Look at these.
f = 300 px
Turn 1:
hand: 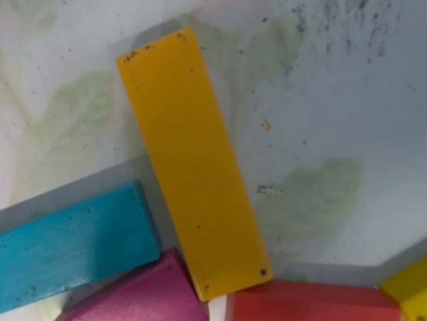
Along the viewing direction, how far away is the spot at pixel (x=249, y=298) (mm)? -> 119 mm.
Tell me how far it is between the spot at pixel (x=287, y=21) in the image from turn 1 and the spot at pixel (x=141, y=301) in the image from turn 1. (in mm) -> roughly 115 mm
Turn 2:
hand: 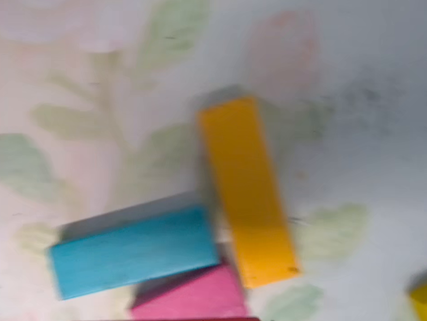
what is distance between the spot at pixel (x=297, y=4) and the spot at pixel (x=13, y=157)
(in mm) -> My estimate is 181 mm.
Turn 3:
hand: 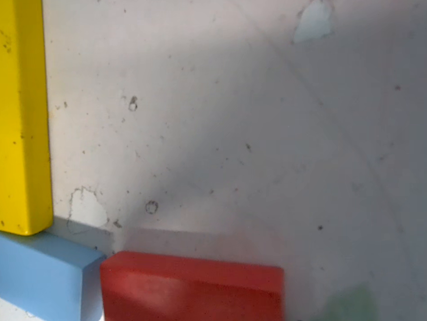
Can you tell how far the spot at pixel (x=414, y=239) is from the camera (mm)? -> About 91 mm.
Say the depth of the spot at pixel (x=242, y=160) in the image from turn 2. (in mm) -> 161 mm, roughly.
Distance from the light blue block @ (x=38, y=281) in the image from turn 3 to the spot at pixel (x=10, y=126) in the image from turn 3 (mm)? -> Estimated: 57 mm.
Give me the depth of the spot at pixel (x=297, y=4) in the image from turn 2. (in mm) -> Roughly 179 mm.
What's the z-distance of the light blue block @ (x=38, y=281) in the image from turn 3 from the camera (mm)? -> About 106 mm.
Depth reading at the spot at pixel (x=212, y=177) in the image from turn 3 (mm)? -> The depth is 101 mm.
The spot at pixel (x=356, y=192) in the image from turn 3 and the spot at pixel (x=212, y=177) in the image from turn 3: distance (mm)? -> Looks like 40 mm.
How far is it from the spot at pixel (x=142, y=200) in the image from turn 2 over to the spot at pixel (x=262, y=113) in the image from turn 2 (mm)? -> Close to 82 mm.
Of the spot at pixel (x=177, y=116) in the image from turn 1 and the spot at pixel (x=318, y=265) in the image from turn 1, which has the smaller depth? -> The closer one is the spot at pixel (x=177, y=116) in the image from turn 1.
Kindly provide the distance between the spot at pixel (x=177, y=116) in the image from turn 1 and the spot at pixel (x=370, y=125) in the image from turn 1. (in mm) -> approx 76 mm
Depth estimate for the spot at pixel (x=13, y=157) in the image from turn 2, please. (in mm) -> Around 161 mm.
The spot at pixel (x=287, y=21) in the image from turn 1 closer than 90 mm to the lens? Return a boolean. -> false
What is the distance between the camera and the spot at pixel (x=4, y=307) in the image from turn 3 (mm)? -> Roughly 134 mm.
